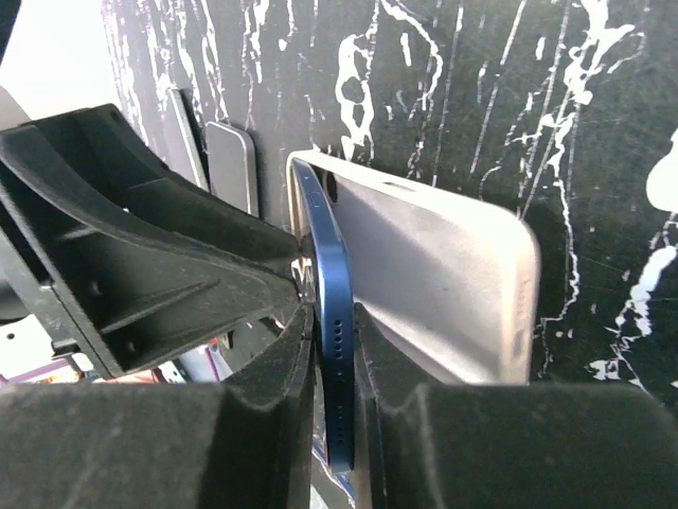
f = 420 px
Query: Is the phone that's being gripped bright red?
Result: No, the phone in the gripper is blue.
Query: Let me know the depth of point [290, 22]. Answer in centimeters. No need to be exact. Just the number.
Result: 20
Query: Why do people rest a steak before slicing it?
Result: Resting helps the meat hold on to more of its juices when it's cut.
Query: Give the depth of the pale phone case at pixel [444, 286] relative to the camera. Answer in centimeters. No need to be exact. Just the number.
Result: 16
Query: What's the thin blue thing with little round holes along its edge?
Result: A smartphone
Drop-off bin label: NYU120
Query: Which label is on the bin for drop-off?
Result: NYU120
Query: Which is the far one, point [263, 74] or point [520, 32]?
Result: point [263, 74]
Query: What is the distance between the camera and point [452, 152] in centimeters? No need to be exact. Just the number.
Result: 15
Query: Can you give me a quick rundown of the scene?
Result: A gripper with dark jaws is holding a blue phone on edge, right by a pale open case. They're over a dark surface covered in white drips and speckles. A few other items are partly visible off to the left.
